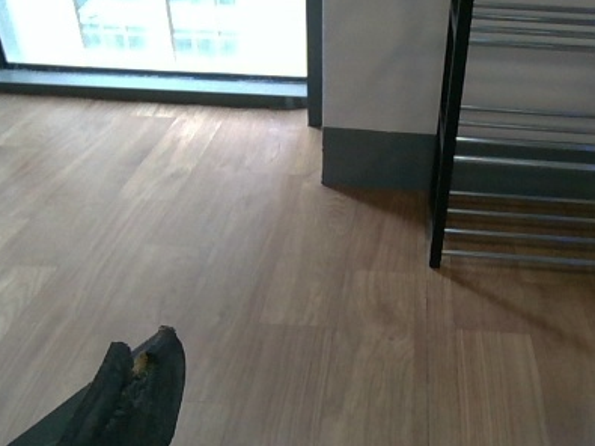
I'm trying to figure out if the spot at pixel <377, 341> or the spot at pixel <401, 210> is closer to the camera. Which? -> the spot at pixel <377, 341>
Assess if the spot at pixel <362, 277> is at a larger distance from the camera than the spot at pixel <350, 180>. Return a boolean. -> false
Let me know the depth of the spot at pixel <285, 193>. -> 108.0 cm
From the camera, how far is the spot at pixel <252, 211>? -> 103.2 cm
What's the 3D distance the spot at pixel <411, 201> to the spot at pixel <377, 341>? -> 34.5 cm
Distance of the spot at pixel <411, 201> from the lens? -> 103.6 cm
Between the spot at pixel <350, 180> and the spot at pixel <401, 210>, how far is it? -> 13.3 cm
